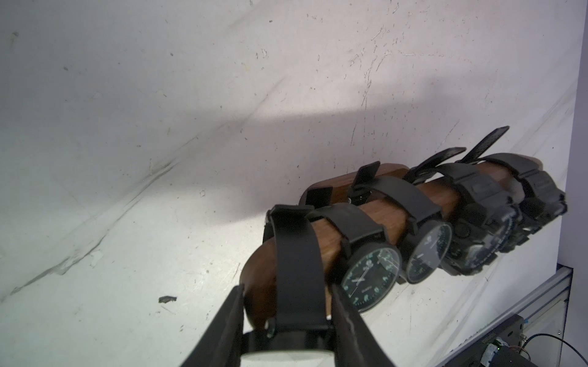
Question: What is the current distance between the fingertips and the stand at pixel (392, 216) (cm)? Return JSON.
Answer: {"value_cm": 6.5}

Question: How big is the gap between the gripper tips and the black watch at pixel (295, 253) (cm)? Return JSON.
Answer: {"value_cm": 3.1}

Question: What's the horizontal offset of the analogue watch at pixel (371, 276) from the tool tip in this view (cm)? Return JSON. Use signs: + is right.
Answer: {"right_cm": 3.7}

